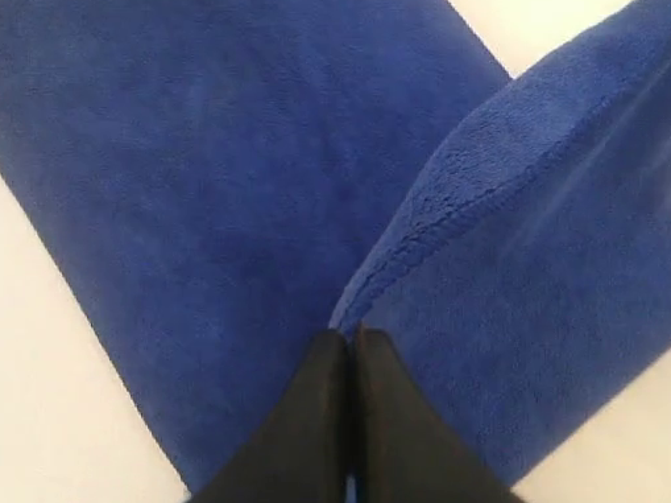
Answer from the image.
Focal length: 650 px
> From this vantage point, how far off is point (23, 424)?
0.307 meters
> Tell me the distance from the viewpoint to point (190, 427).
0.315 meters
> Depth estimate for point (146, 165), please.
0.345 meters
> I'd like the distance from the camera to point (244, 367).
0.325 meters
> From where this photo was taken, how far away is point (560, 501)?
0.341 meters
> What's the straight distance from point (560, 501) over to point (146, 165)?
0.275 meters
